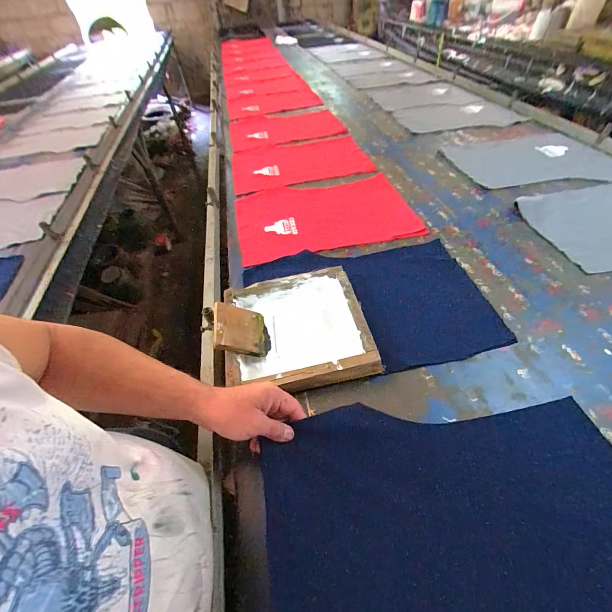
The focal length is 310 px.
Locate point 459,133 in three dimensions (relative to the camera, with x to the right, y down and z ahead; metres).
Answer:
(0.594, -0.667, 1.214)

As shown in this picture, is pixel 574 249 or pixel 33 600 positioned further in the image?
pixel 574 249

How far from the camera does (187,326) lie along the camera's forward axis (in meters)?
2.031

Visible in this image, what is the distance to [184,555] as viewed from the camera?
1.036 feet

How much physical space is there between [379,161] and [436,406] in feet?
2.881

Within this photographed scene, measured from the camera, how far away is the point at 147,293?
2.012 m

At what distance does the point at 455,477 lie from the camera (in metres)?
0.432

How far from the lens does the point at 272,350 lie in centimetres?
59.4

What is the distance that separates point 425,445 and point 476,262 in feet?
1.469

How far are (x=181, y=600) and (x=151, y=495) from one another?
96mm

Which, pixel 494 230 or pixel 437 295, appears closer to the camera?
pixel 437 295

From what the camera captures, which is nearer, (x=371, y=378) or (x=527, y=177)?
(x=371, y=378)

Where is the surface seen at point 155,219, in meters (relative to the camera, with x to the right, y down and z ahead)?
(-1.165, -0.665, 2.425)

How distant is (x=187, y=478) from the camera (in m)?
0.388

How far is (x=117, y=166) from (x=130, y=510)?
1.592 m

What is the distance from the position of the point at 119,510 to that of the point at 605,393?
26.60 inches

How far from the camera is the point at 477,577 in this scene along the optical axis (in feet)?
1.258

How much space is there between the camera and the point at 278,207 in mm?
975

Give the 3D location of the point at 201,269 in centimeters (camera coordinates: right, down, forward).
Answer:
(-79.5, -27.6, 237.8)

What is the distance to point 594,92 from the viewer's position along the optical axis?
1.680 meters

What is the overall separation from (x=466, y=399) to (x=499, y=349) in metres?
0.129

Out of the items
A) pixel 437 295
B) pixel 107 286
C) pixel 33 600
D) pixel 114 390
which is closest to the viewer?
pixel 33 600

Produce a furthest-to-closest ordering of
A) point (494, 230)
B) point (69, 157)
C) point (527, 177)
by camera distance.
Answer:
1. point (69, 157)
2. point (527, 177)
3. point (494, 230)
